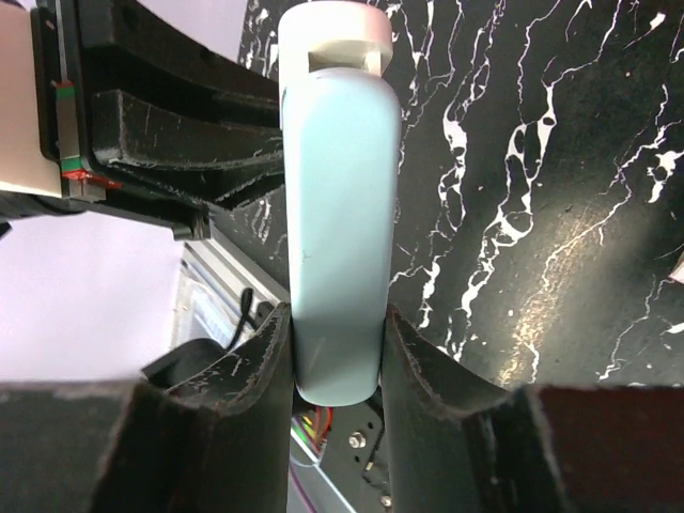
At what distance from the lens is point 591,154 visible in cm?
23.5

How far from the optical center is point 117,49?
0.431 ft

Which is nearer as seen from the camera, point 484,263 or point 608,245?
point 608,245

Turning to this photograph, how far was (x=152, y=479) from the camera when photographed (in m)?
0.044

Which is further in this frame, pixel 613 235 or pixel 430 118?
pixel 430 118

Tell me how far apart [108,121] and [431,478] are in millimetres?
131

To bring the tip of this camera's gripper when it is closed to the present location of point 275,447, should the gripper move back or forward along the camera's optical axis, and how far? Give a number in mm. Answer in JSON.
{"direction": "back", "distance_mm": 52}

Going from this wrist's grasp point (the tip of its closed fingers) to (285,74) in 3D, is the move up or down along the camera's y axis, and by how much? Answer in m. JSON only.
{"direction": "up", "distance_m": 0.062}

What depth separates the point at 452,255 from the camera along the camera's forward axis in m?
0.303

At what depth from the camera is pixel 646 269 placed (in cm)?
22.0

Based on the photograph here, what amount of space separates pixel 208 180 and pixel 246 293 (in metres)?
0.304

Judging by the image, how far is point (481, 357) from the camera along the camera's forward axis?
29.2 cm

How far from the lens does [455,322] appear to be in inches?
12.00

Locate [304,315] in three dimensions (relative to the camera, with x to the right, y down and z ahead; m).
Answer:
(-0.012, 0.015, 0.117)

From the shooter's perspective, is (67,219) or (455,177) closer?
(455,177)

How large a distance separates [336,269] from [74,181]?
3.65 inches

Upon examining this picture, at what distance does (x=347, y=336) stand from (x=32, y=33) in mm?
135

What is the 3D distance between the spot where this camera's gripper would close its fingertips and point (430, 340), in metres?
0.189

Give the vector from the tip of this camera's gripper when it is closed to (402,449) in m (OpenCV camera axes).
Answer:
(0.015, 0.026, -0.049)

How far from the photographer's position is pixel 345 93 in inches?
3.51

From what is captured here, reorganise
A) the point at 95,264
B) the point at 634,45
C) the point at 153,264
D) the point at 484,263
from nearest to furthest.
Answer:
the point at 634,45
the point at 484,263
the point at 95,264
the point at 153,264

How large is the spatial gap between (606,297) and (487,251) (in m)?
0.076

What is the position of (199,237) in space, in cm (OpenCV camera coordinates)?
(-7.5, -1.2, 21.2)

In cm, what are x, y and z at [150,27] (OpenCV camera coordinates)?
(-6.7, -8.0, 14.1)

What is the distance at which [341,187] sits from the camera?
0.100 meters

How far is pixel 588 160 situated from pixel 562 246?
0.166ft

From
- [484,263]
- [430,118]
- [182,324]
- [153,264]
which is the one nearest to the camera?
[484,263]
